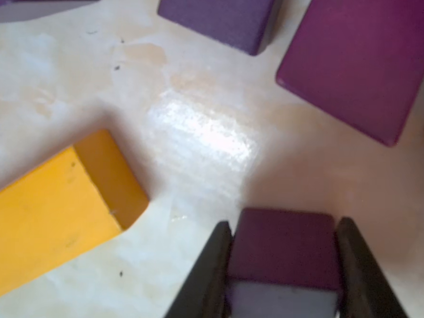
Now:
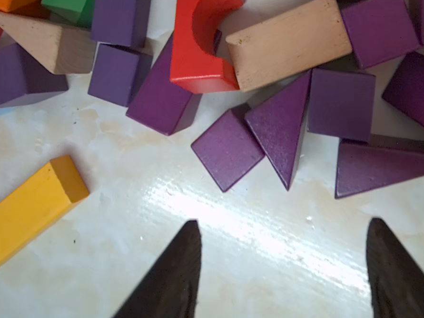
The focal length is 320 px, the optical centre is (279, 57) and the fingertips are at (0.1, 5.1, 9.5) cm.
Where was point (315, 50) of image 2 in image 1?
out of view
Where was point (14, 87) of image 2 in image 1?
out of view
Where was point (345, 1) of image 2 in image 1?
out of view
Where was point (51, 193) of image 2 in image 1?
[78, 209]
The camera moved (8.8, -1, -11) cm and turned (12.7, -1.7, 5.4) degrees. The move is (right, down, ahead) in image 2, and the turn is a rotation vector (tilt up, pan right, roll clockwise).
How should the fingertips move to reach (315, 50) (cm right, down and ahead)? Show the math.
Match in image 1: out of view, so can't triangulate
Depth ≈ 15.8 cm
Right of the camera = (x − centre x) × depth ÷ focal length = (315 − 279) × 15.8 ÷ 320 = 1.8 cm
Down from the camera = (y − centre y) × depth ÷ focal length = (50 − 57) × 15.8 ÷ 320 = -0.3 cm
From the fingertips = (right, down, depth) − fingertips = (1.8, -0.3, 15.8) − (0.1, 5.1, 9.5) = (1.7, -5.4, 6.3) cm
If I closed now, would that point be between the fingertips? no
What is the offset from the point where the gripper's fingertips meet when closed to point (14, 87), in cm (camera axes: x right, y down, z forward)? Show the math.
Match in image 1: out of view, so can't triangulate
Depth ≈ 18.9 cm
Right of the camera = (x − centre x) × depth ÷ focal length = (14 − 279) × 18.9 ÷ 320 = -15.7 cm
Down from the camera = (y − centre y) × depth ÷ focal length = (87 − 57) × 18.9 ÷ 320 = 1.8 cm
From the fingertips = (right, down, depth) − fingertips = (-15.7, 1.8, 18.9) − (0.1, 5.1, 9.5) = (-15.8, -3.3, 9.4) cm
If I closed now, would that point be between the fingertips? no
